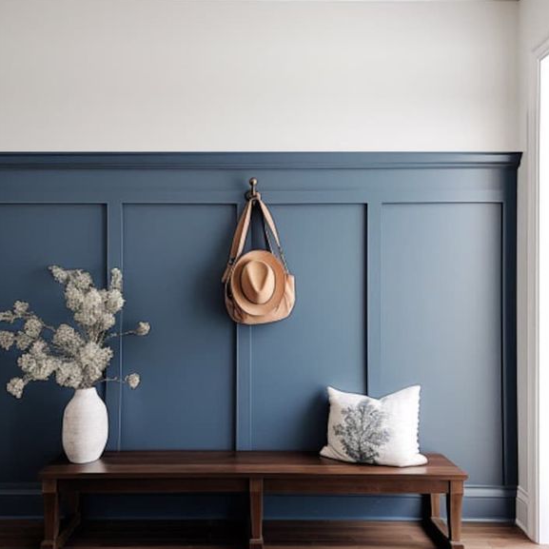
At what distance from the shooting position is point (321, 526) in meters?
3.33

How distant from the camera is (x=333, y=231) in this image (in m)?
3.44

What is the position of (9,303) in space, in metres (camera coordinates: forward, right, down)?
(3.40, -1.33, 0.15)

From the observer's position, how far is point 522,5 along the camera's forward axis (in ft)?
11.2

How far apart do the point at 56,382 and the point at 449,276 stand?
2.04 metres

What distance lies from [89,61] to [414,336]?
2.14m

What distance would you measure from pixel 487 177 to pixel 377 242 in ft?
2.12

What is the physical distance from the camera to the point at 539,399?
322 cm

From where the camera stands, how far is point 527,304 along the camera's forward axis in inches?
131

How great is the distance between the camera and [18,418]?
3.40m

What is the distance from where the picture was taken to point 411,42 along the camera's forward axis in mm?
3468

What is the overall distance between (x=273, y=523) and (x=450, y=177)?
1928 millimetres

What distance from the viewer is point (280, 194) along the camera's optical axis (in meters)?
3.42

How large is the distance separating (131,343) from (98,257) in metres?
0.46

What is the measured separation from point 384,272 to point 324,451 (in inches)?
36.5

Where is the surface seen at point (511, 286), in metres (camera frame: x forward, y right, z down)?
(3.46, 1.19, 0.06)

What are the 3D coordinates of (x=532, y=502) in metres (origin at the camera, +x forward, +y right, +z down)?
(3.24, 1.21, 1.07)

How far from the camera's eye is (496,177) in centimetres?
346
